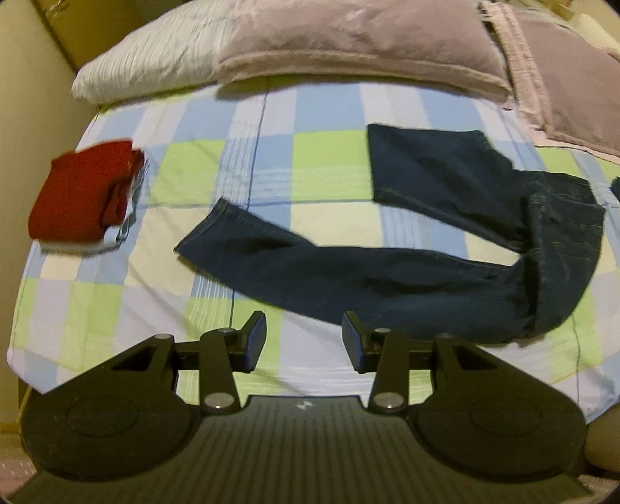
Determine the distance from the checked bedsheet at pixel (329, 155) to the white pillow at pixel (155, 58). I need it in centimetres. 56.4cm
What's the distance to the checked bedsheet at pixel (329, 155) from the camera position (centimetres)? 52.7cm
Can you tell how far point (363, 463) is from the camera (centimetres)? 4.3cm
Tell me the depth offset from the folded red garment at pixel (83, 194) to the white pillow at pixel (155, 58). I need it in centimetres. 14.9cm
Estimate the true distance between the folded red garment at pixel (83, 194) and point (295, 233). I need it in centimetres. 41.7cm
From the camera's point of view, which is nearer: point (424, 61) or point (267, 377)? Point (267, 377)
